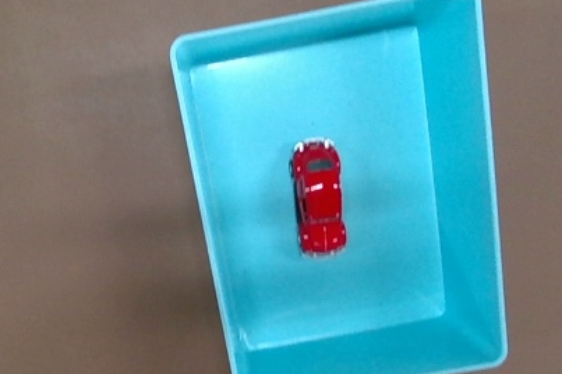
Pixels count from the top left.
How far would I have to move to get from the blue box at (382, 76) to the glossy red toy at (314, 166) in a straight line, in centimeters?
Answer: Looks like 11.1 cm.
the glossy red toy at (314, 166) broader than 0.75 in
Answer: yes
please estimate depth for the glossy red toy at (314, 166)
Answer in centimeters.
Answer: That's 49.9 cm.
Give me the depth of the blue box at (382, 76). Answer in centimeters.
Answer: That's 51.0 cm.
